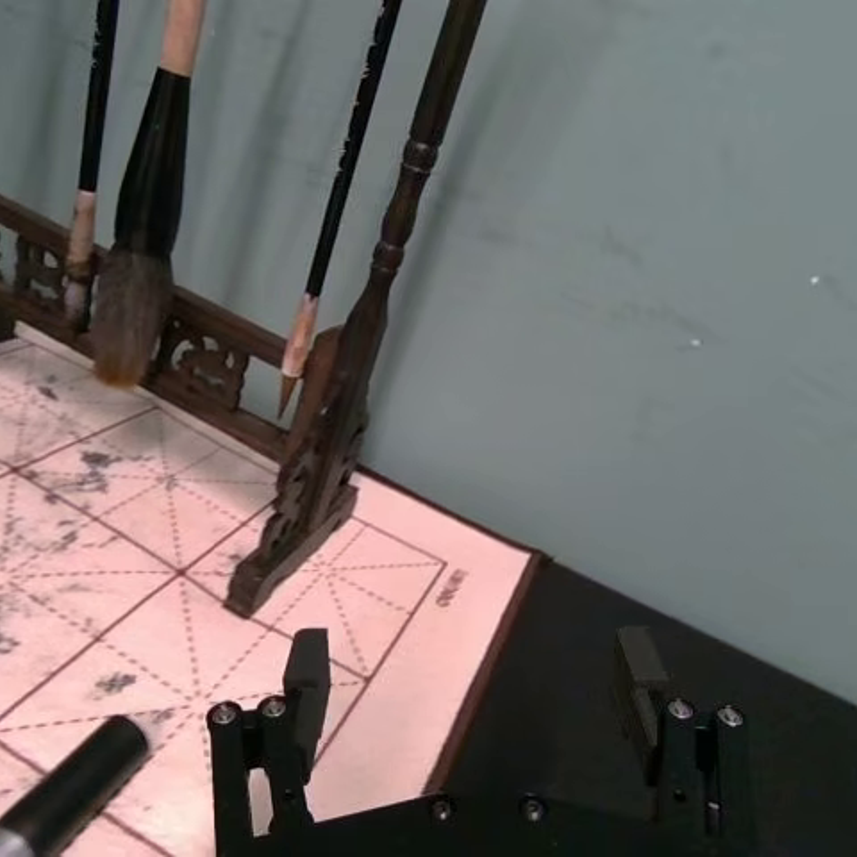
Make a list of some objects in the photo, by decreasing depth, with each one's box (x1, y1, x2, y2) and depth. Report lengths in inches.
calligraphy brush: [64, 0, 120, 329]; 12.9 in
calligraphy brush: [89, 0, 205, 387]; 11.9 in
calligraphy brush: [279, 0, 402, 416]; 11.6 in
black cylindrical object: [79, 0, 120, 193]; 11.5 in
black cylindrical object: [114, 68, 191, 257]; 11.5 in
black cylindrical object: [305, 0, 402, 296]; 11.2 in

